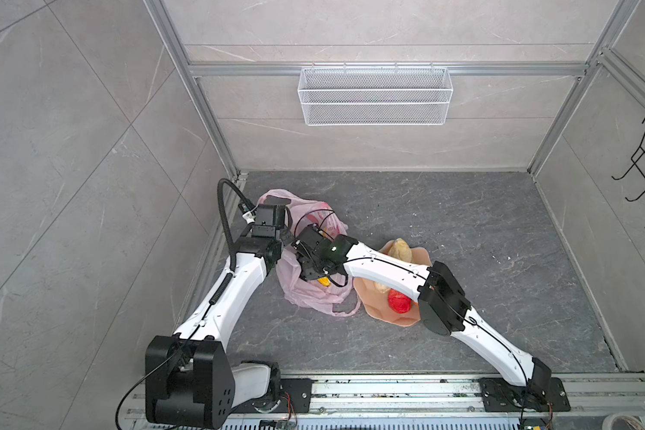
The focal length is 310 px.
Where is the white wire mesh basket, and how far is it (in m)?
(326, 100), 1.023 m
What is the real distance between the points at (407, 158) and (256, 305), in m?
0.73
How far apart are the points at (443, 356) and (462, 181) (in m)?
0.64
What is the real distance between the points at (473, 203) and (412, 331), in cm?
51.3
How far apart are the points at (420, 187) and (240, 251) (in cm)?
75.4
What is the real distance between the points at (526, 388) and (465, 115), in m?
0.80
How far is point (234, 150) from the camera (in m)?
1.20
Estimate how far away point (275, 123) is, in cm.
109.4
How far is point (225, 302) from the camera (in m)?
0.48
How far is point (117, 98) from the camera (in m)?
0.69
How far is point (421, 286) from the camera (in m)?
0.59
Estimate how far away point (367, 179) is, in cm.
121.0
